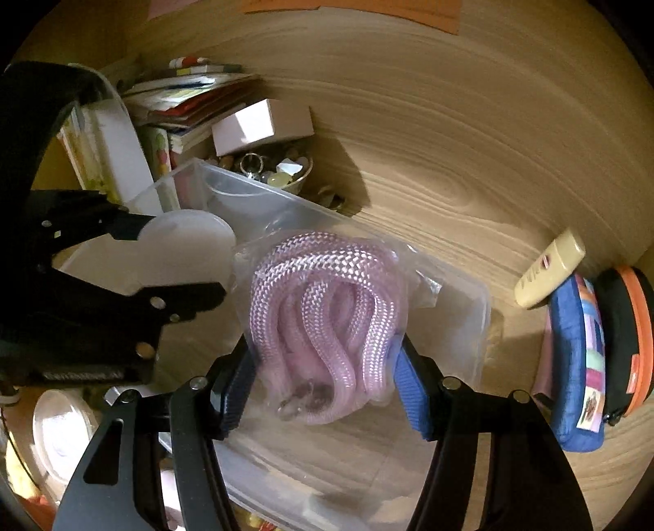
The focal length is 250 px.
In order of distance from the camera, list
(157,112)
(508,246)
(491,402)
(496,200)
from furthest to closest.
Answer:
(508,246)
(496,200)
(157,112)
(491,402)

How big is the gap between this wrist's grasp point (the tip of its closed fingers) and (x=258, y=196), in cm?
11.4

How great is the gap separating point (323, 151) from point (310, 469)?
275 millimetres

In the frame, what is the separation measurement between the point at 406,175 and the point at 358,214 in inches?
2.92

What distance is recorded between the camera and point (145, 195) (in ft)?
0.489

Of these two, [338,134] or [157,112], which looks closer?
[157,112]

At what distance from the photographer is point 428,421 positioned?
6.2 cm

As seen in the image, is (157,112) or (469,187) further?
(469,187)

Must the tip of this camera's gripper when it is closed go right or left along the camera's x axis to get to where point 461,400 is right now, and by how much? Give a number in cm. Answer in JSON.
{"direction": "right", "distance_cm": 4.2}

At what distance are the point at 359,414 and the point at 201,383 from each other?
0.120m

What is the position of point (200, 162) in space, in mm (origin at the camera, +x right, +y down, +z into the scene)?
(-103, -92, 180)

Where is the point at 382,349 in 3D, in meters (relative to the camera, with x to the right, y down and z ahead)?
(0.024, 0.032, 0.098)

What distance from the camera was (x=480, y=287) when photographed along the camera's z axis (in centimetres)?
13.1

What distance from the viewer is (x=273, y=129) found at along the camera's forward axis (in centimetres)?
16.8

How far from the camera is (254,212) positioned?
0.192m

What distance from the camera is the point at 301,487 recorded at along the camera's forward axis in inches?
4.60

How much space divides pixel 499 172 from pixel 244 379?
0.243m

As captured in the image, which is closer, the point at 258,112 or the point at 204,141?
the point at 258,112

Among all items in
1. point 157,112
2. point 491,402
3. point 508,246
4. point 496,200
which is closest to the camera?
point 491,402

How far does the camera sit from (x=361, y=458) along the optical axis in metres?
0.132

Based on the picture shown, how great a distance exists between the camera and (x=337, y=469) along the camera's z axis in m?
0.126

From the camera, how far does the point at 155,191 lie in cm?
15.7

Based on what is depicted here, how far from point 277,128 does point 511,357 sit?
28.7cm

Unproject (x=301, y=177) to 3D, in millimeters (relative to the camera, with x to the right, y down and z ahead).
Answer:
(-20, -83, 211)

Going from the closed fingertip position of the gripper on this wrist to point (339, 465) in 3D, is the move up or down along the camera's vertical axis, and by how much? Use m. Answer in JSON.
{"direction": "down", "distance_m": 0.090}

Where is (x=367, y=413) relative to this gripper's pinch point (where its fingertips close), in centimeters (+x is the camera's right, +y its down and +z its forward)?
(2.9, 6.1, 2.3)

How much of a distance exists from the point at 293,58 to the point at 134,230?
0.657ft
